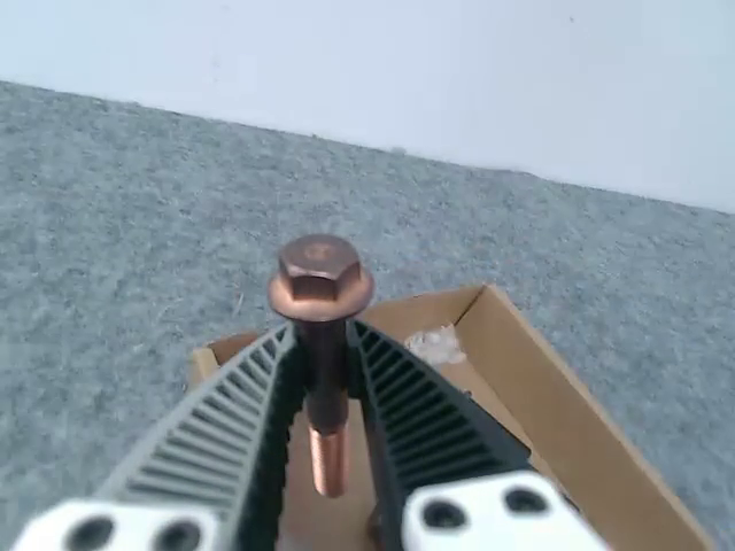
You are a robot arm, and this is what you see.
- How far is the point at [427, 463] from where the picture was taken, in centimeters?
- 8.4 cm
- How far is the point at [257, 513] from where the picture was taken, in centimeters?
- 8.6 cm
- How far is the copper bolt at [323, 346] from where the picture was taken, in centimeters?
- 11.3 cm
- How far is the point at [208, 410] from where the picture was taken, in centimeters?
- 9.7 cm
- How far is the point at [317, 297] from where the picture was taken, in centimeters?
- 10.5 cm
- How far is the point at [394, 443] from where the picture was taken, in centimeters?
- 8.9 cm
